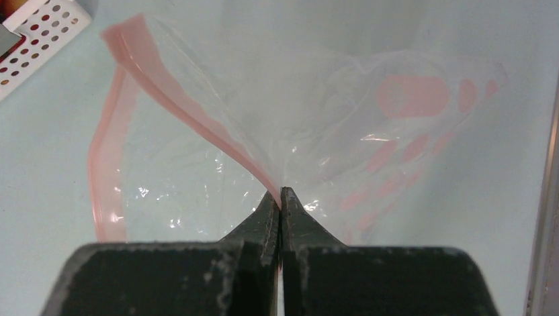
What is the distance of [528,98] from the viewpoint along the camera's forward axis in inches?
15.54

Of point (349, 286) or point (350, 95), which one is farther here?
point (350, 95)

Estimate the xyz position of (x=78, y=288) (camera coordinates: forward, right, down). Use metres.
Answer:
(0.032, -0.022, 0.015)

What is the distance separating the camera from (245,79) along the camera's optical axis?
362mm

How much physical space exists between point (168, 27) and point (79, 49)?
0.111 meters

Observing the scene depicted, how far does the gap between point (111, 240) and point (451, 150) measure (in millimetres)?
454

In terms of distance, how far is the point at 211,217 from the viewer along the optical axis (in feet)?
1.190

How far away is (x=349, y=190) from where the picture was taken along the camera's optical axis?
37.5 cm

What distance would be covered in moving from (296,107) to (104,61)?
243 millimetres

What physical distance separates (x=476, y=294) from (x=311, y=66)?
1.198ft

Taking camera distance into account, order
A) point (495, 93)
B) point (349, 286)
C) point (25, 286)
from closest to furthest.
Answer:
1. point (349, 286)
2. point (25, 286)
3. point (495, 93)

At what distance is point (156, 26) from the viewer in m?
0.358

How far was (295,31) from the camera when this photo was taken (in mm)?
371

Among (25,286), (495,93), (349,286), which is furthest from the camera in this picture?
(495,93)

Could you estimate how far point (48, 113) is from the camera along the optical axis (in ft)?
1.142

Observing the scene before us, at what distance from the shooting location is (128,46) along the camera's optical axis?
0.357 m

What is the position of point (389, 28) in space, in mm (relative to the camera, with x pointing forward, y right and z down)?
(380, 146, -172)

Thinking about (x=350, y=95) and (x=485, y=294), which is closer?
(x=485, y=294)

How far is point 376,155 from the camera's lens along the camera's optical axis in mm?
375

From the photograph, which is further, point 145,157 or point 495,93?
point 495,93

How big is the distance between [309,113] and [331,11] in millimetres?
137

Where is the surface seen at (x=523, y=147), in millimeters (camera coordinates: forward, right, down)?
(394, 338, -14)

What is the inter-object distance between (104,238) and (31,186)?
4.20 inches
